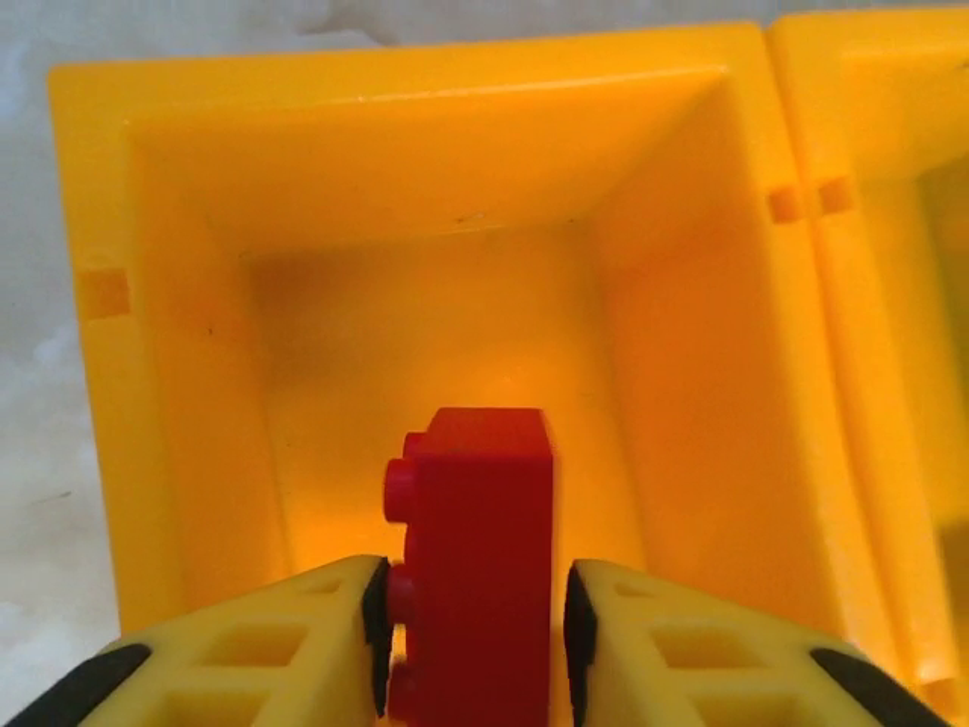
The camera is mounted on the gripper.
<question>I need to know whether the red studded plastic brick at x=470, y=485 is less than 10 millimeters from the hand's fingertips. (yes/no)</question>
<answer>No.</answer>
